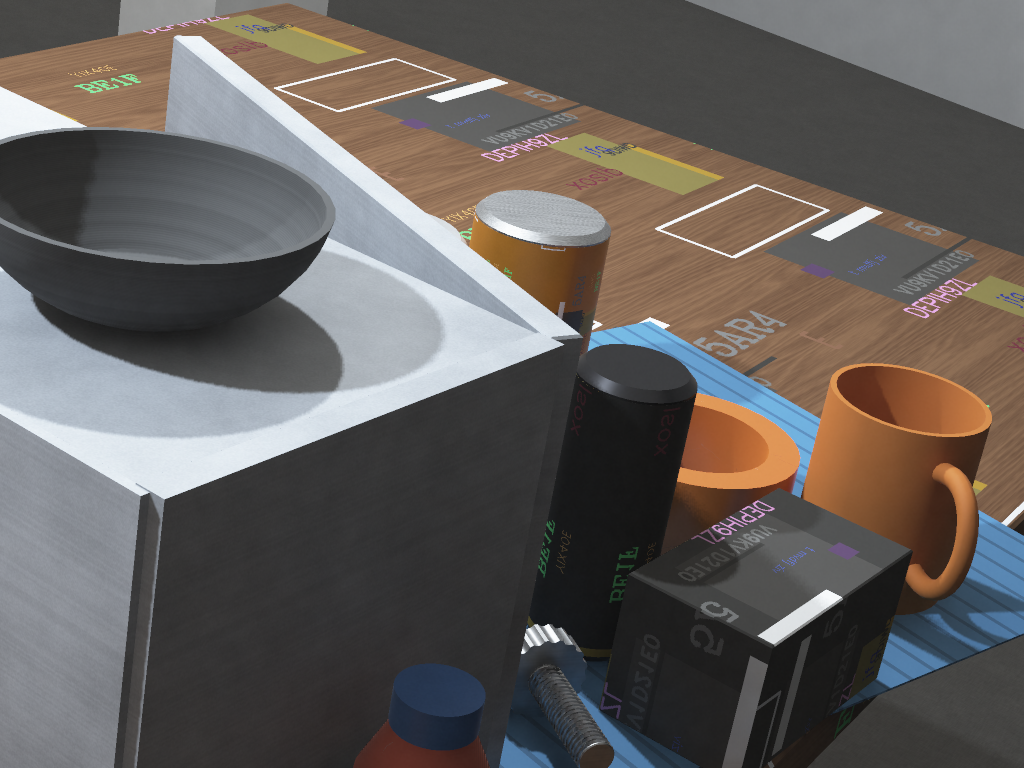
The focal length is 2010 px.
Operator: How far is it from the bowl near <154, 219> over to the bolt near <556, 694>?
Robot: 25.5 cm.
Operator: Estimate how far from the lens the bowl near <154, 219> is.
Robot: 71.0 cm.
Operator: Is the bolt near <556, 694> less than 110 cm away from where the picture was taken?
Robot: Yep.
